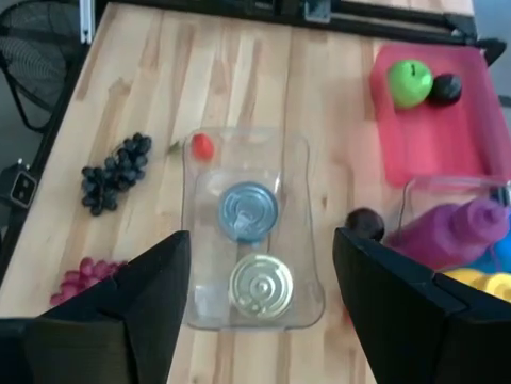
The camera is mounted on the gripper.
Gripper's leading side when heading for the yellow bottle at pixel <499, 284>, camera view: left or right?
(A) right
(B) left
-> A
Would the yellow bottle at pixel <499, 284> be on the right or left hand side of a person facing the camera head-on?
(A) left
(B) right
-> A
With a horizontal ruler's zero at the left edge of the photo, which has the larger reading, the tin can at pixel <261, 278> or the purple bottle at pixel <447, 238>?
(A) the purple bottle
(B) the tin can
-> A
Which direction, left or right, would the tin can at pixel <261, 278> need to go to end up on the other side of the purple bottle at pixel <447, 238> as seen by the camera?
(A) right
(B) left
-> A
